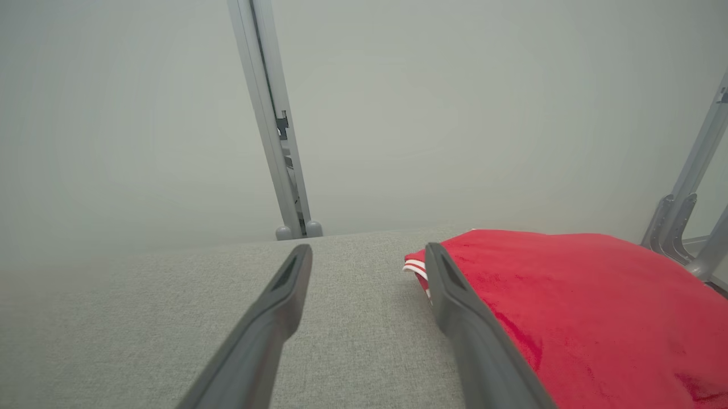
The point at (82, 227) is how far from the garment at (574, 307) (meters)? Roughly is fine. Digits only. 0.94
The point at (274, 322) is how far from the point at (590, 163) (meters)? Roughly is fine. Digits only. 0.84
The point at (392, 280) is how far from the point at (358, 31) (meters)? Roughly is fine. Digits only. 0.48
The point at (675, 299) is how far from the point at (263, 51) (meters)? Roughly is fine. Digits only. 0.66
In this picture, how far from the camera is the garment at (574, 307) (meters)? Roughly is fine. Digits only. 0.18
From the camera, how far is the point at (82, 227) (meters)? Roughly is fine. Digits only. 0.66
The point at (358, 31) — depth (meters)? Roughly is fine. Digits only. 0.52
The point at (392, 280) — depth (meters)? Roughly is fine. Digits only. 0.29
